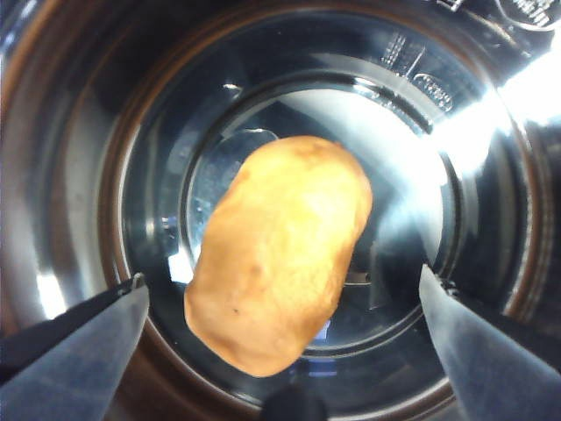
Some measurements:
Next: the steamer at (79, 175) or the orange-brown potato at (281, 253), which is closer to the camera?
orange-brown potato

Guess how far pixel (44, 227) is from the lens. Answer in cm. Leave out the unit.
14.7

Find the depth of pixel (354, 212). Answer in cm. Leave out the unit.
12.9

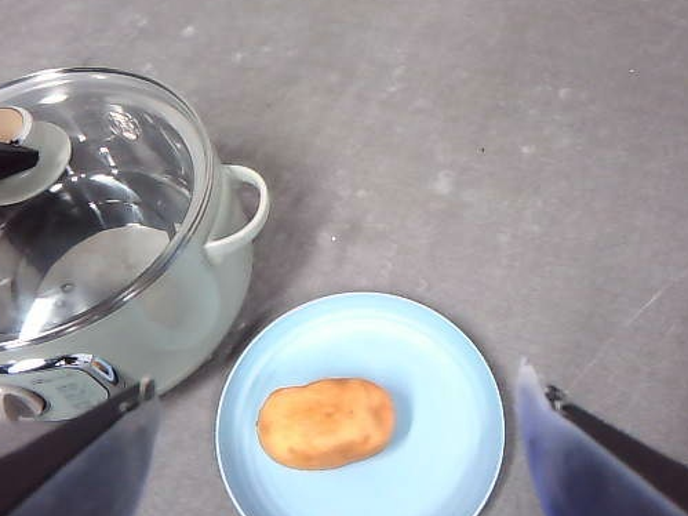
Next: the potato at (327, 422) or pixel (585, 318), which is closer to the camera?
potato at (327, 422)

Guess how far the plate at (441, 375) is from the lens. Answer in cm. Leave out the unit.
46.0

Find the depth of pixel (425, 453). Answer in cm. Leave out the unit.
43.2

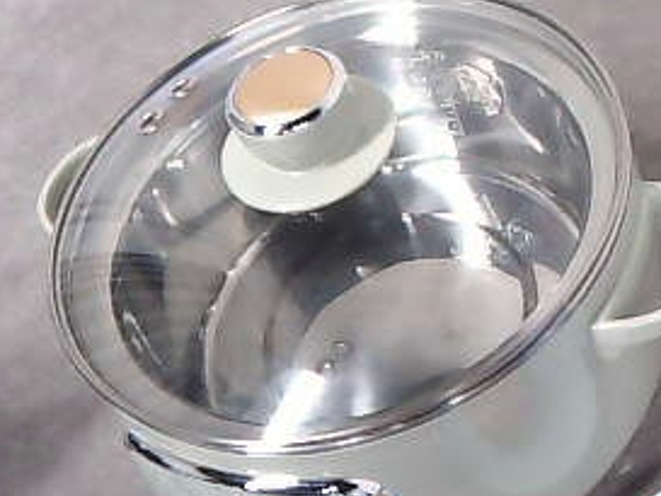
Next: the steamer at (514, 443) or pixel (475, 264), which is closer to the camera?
steamer at (514, 443)

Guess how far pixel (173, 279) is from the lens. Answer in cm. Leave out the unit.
51.6

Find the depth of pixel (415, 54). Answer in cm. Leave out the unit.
51.0

